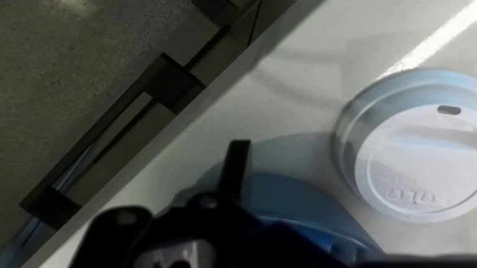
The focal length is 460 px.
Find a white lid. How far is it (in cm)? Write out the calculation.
Pixel: (426, 154)
Edge pixels: (392, 216), (445, 70)
Span in pixels = sqrt((445 - 392)**2 + (216 - 70)**2) = 155 px
Physical span ~ 8.2 cm
Depth = focal length * physical span / span in pixels = 460 * 8.2 / 155 = 24.3 cm
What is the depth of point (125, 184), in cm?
26.6
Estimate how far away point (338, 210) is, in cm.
23.2
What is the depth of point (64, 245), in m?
0.286
